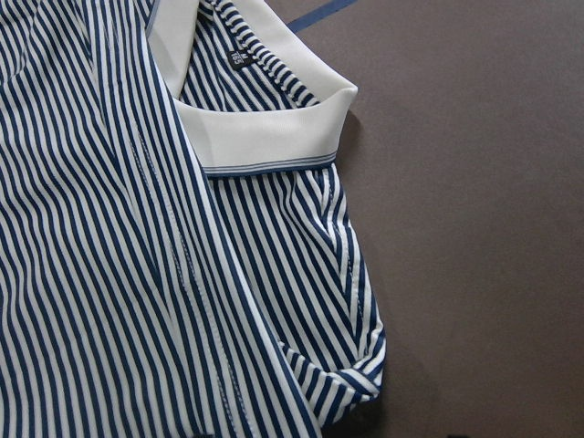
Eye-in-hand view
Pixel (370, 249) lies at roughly 210 mm from the camera.
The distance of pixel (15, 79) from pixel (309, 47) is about 201 mm.
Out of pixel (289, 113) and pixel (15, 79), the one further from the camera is pixel (15, 79).
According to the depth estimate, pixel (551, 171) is 207 mm from the camera.
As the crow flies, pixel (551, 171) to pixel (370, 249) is 97 mm.
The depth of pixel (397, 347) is 191 mm.
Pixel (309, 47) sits 264 mm from the camera.
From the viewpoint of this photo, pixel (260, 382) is 182 mm away.
